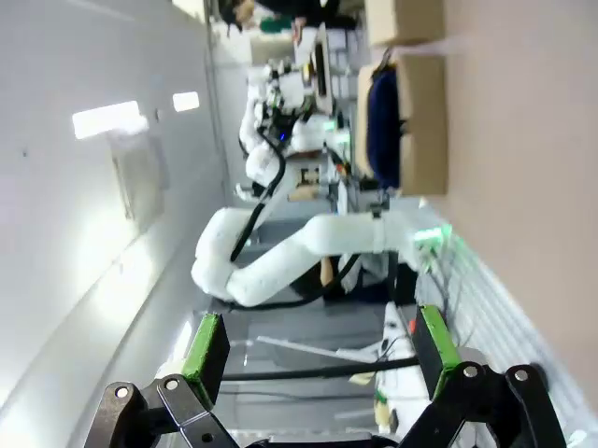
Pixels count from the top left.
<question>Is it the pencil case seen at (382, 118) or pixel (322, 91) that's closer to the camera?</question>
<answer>pencil case seen at (382, 118)</answer>
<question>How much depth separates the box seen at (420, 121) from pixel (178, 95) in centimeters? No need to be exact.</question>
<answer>304</answer>
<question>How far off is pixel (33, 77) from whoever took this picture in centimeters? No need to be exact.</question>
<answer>140</answer>
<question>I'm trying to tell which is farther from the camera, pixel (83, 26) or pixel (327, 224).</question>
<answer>pixel (83, 26)</answer>
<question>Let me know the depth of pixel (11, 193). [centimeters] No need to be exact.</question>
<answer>131</answer>
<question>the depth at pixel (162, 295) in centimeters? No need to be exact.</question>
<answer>296</answer>
